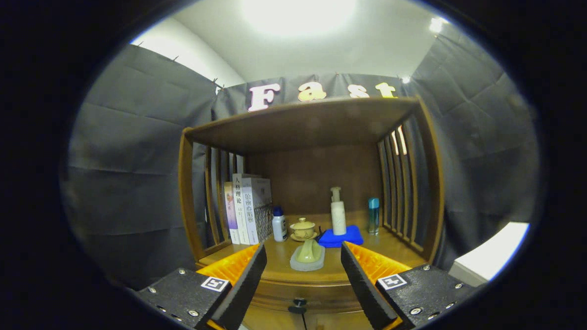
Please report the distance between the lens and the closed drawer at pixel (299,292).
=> 22.2 centimetres
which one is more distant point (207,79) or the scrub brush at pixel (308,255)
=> point (207,79)
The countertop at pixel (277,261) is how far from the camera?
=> 34.2 centimetres
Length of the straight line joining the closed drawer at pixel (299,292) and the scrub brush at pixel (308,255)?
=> 10.1 centimetres
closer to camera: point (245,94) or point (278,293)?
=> point (278,293)
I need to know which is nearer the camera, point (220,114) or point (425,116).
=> point (425,116)
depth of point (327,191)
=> 58.3 centimetres
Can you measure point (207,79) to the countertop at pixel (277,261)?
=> 176.1 centimetres
